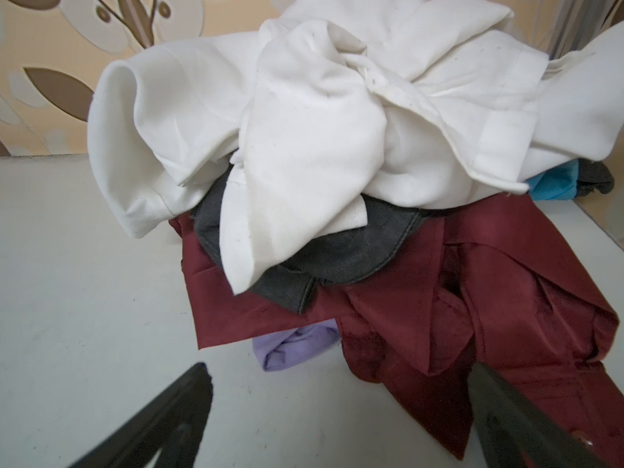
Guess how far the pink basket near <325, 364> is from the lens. I can't answer that: there isn't a pink basket in the photo.
I'm trying to tell which is farther from the camera, the lilac scrap or the spot at pixel <433, 162>. the lilac scrap
Let me know the depth of the maroon cloth near <504, 291>. roughly 0.140 meters
please estimate depth for the white cloth near <321, 122> roughly 0.116 meters
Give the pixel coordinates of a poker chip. I don't see the poker chip anywhere in the frame.
